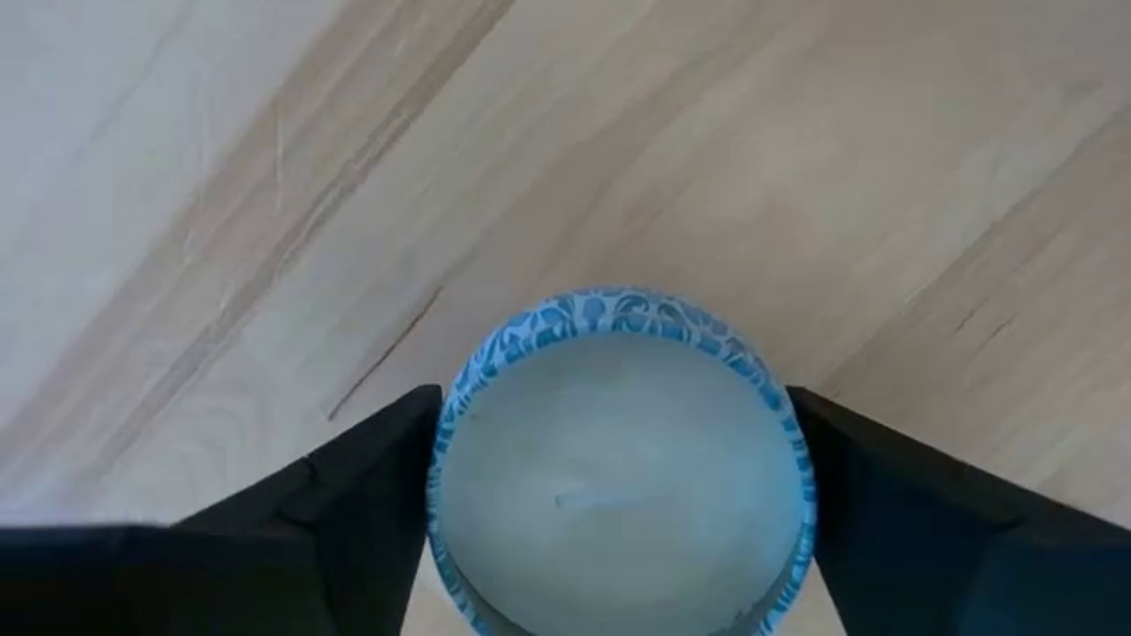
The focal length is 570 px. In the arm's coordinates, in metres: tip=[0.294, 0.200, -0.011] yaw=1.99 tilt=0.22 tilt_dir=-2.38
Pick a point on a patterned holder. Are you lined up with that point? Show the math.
Patterned holder: pixel (603, 310)
Spot straight below the gripper: (617, 412)
Error right in the picture ≈ -0.003 m
Error up in the picture ≈ 0.023 m
Picture right, in the arm's axes = (cos(yaw), sin(yaw)) = (cos(1.99), sin(1.99)) = (-0.407, 0.913)
Picture up, in the arm's axes = (-sin(yaw), cos(yaw)) = (-0.913, -0.407)
Move = error right * picture right + error up * picture up = -0.003 * (-0.407, 0.913) + 0.023 * (-0.913, -0.407) = (-0.020, -0.012) m
Target = tip + move = (0.294, 0.200) + (-0.020, -0.012) = (0.274, 0.188) m
Length of the move = sqrt((-0.020)^2 + (-0.012)^2) = 0.023 m
Lined up (within 0.02 m)? 0.023 >= 0.02, so no
